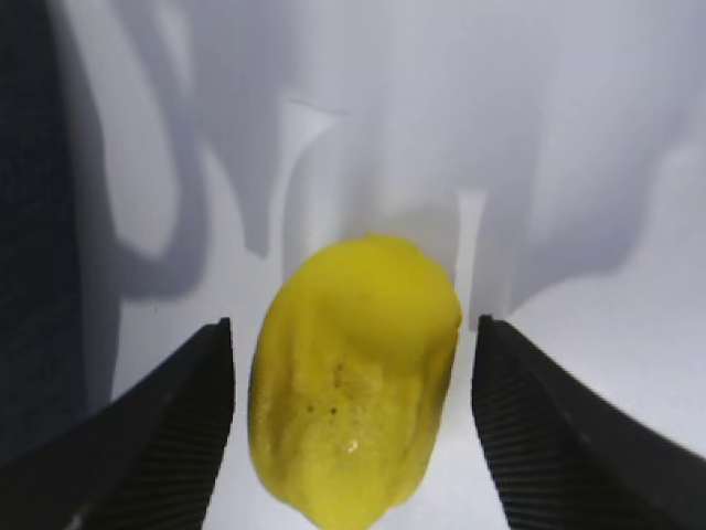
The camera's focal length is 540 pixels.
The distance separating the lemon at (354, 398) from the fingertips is 2.1 cm.
